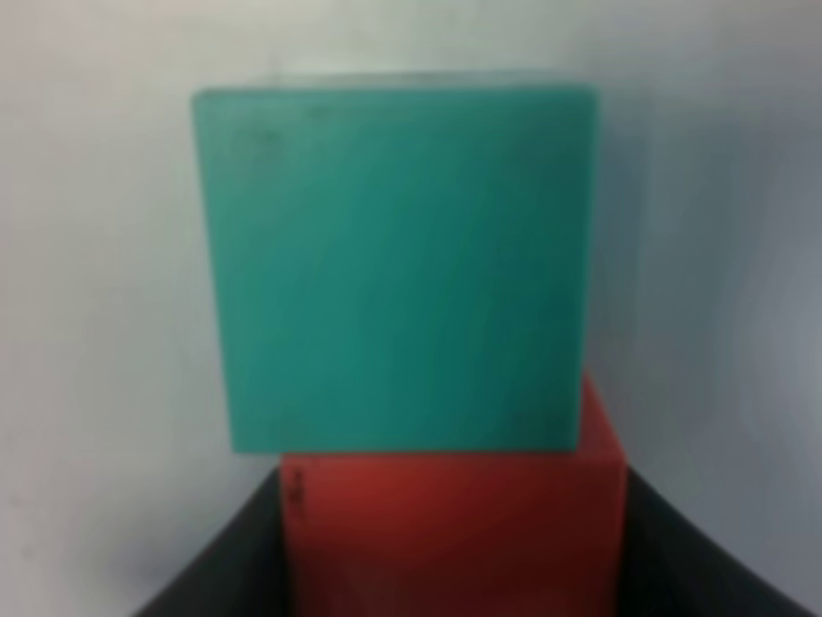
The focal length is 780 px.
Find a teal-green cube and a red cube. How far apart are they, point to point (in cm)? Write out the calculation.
Teal-green cube: pixel (400, 264), depth ~ 8.2 cm
Red cube: pixel (450, 532), depth ~ 9.5 cm
Gap in the image plane ~ 3.2 cm
Depth gap = 9.5 - 8.2 = 1.3 cm
Distance = sqrt(gap in the image plane**2 + depth gap**2) = sqrt(3.2**2 + 1.3**2) = 3.5 cm
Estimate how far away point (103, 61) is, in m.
0.11
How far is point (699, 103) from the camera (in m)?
0.11
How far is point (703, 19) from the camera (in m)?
0.11
